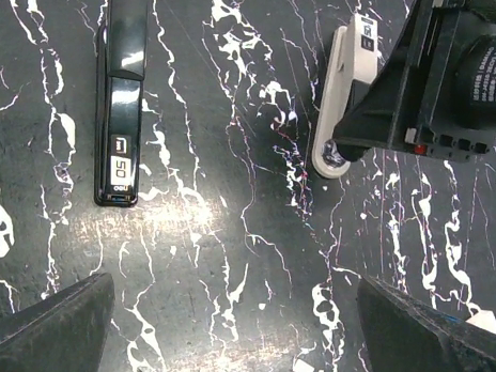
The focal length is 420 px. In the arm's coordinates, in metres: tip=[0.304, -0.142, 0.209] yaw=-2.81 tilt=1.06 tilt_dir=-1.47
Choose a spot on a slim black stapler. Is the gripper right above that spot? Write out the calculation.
Slim black stapler: at (118, 97)
Going straight down, the gripper lands at: (143, 288)
Offset right in the picture: about -0.031 m
Offset up in the picture: about 0.129 m
Picture right, in the arm's axes = (cos(yaw), sin(yaw)) = (cos(-2.81), sin(-2.81)) = (-0.946, -0.326)
Picture up, in the arm's axes = (-sin(yaw), cos(yaw)) = (0.326, -0.946)
Move = offset right * picture right + offset up * picture up = -0.031 * (-0.946, -0.326) + 0.129 * (0.326, -0.946) = (0.071, -0.112) m
Target = tip + move = (0.304, -0.142) + (0.071, -0.112) = (0.375, -0.254) m
Distance to move = sqrt(0.071^2 + (-0.112)^2) = 0.133 m
Lined up (within 0.02 m)? 0.133 >= 0.02, so no
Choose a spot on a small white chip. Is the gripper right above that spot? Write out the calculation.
Small white chip: at (303, 369)
Going straight down, the gripper lands at: (143, 288)
Offset right in the picture: about 0.142 m
Offset up in the picture: about -0.070 m
Picture right, in the arm's axes = (cos(yaw), sin(yaw)) = (cos(-2.81), sin(-2.81)) = (-0.946, -0.326)
Picture up, in the arm's axes = (-sin(yaw), cos(yaw)) = (0.326, -0.946)
Move = offset right * picture right + offset up * picture up = 0.142 * (-0.946, -0.326) + (-0.070) * (0.326, -0.946) = (-0.157, 0.020) m
Target = tip + move = (0.304, -0.142) + (-0.157, 0.020) = (0.147, -0.122) m
Distance to move = sqrt((-0.157)^2 + 0.020^2) = 0.158 m
Lined up (within 0.02 m)? 0.158 >= 0.02, so no
